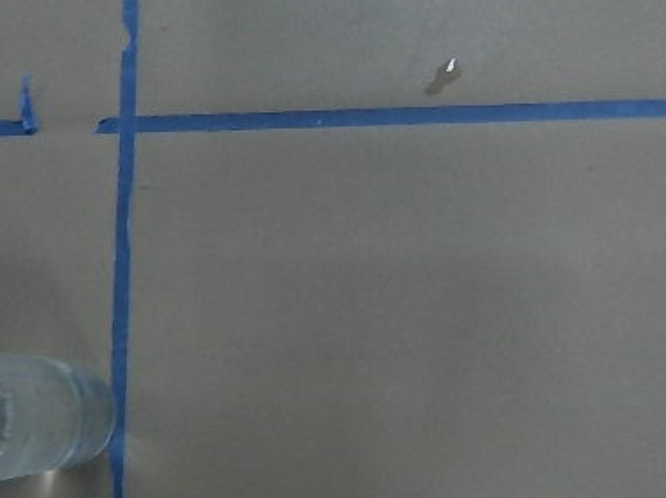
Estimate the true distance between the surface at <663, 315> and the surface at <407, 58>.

20 centimeters.

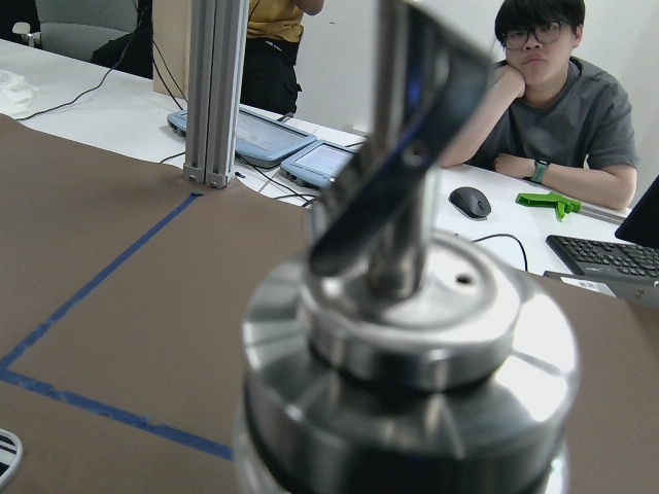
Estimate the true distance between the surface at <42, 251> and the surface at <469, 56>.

52 centimeters.

